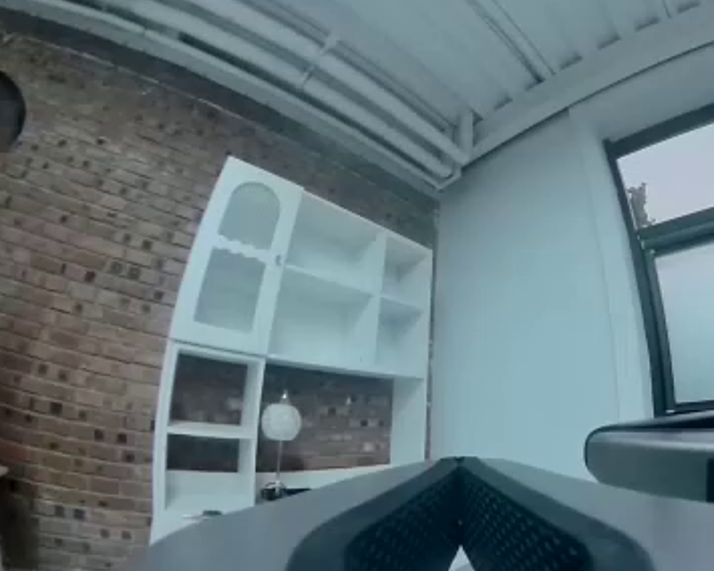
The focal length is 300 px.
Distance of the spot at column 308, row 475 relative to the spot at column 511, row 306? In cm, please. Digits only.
118.7
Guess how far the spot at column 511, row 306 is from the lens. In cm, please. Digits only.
131.2
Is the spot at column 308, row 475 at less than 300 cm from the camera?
yep
